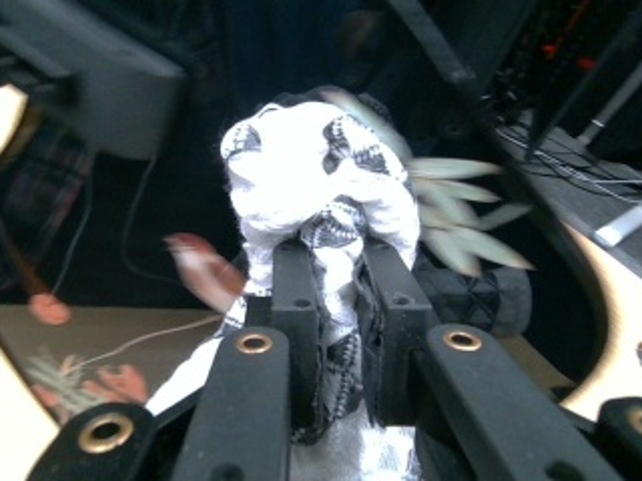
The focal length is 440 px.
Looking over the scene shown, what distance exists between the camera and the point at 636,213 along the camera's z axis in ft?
5.427

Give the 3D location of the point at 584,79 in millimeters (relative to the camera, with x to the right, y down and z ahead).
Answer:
(799, -491, 1366)

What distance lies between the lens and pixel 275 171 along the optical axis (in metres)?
0.089

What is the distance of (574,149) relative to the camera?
1.917 meters

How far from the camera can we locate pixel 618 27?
126.1cm

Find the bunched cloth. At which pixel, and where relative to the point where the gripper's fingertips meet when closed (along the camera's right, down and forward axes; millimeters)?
(322, 171), offset (-2, -21, -23)

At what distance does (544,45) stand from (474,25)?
515 mm

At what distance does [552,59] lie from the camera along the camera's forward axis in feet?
5.759

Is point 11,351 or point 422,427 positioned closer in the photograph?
point 422,427

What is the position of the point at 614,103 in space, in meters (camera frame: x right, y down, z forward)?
(1.193, -0.560, 1.840)

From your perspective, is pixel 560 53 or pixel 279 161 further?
pixel 560 53

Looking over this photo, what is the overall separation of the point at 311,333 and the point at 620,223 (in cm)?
186.6

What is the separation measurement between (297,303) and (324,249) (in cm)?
2.1

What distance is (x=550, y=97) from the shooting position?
1648mm

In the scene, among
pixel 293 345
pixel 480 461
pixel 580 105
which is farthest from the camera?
pixel 580 105

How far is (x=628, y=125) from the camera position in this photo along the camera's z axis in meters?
1.791

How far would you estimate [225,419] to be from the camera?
0.169 feet
